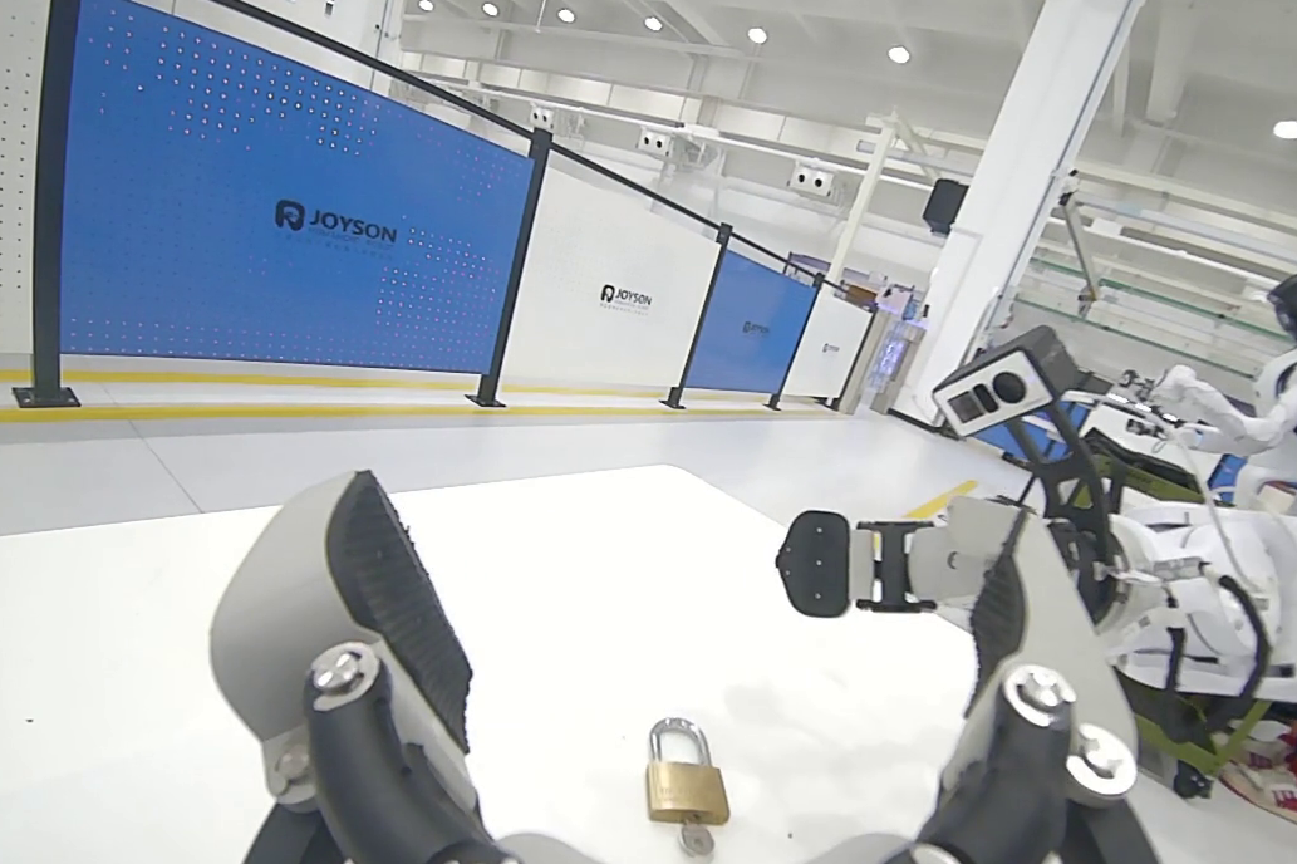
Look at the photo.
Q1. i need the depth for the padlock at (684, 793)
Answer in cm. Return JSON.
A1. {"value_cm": 33.0}

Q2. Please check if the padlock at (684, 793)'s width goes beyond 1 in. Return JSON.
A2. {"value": true}

